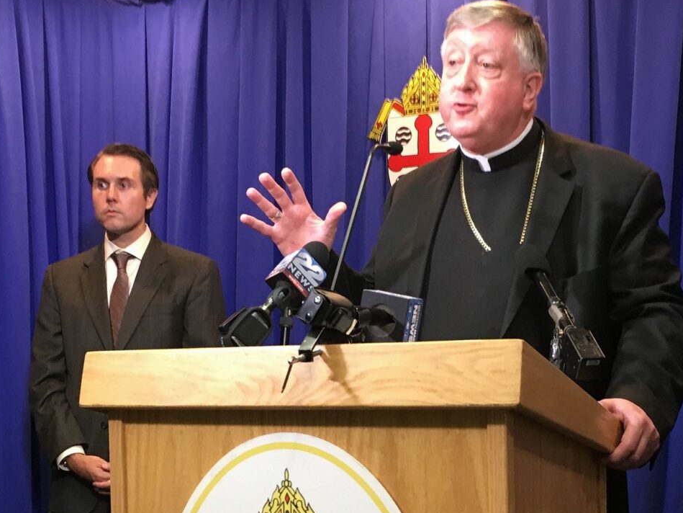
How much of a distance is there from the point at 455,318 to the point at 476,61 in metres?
0.58

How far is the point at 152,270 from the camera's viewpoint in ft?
11.0

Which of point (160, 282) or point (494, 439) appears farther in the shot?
point (160, 282)

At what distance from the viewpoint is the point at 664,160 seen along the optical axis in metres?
2.71

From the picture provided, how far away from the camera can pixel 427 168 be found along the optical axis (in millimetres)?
2230

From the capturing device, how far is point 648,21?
9.18 ft

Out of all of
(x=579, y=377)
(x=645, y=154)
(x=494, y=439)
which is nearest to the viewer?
(x=494, y=439)

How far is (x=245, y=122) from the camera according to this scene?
3.72 meters

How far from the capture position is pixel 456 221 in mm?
2061

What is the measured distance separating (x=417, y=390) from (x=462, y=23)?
1.17 meters

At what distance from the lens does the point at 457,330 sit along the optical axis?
1.87m

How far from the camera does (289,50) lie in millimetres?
3641

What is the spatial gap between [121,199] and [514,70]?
1999 mm

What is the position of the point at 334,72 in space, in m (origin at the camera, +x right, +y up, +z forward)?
(-0.03, 0.75, 3.51)

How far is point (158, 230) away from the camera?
3.95 meters

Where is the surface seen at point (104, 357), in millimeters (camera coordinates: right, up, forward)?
(-357, -152, 1290)

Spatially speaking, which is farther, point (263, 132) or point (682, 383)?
point (263, 132)

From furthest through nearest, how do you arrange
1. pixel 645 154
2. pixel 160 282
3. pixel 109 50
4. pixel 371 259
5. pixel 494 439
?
1. pixel 109 50
2. pixel 160 282
3. pixel 645 154
4. pixel 371 259
5. pixel 494 439

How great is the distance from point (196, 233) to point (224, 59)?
2.57 feet

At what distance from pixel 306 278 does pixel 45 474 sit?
9.44 ft

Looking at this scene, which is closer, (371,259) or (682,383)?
(682,383)

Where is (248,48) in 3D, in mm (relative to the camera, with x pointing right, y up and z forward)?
(-406, 908, 3752)

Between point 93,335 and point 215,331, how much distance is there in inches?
17.8
